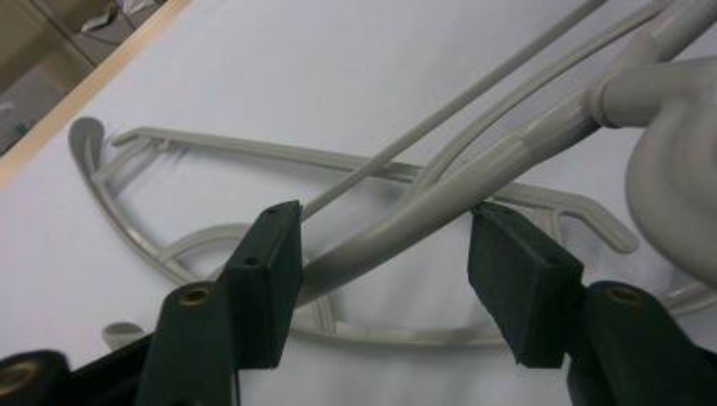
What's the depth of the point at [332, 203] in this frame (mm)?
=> The camera is 223mm from the point at [332, 203].
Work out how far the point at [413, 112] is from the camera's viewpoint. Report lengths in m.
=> Approximately 0.246m.
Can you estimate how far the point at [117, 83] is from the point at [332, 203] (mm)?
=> Around 294mm, point to point.
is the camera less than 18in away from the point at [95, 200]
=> yes
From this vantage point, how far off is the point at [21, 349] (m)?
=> Somewhere near 0.223m.
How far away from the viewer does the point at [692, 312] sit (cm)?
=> That's 14.9cm.
